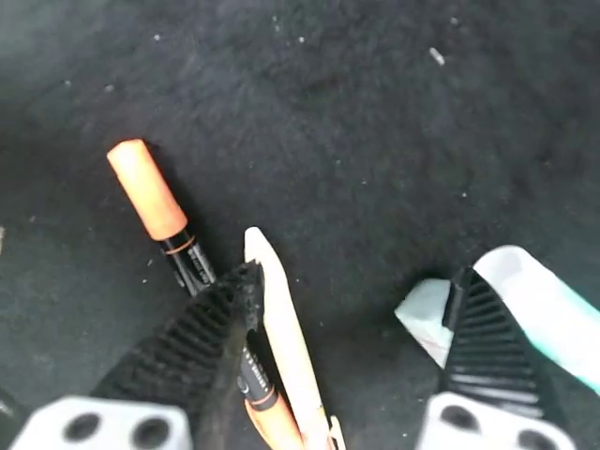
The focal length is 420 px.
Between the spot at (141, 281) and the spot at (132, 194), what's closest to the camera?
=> the spot at (132, 194)
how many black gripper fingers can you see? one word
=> Two
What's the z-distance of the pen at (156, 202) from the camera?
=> 116 millimetres
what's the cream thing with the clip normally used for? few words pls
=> writing
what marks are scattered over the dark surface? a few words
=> small pale specks
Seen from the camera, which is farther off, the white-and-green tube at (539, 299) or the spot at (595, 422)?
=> the spot at (595, 422)
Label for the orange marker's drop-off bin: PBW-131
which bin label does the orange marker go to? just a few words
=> PBW-131
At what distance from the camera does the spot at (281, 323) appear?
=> 137 millimetres
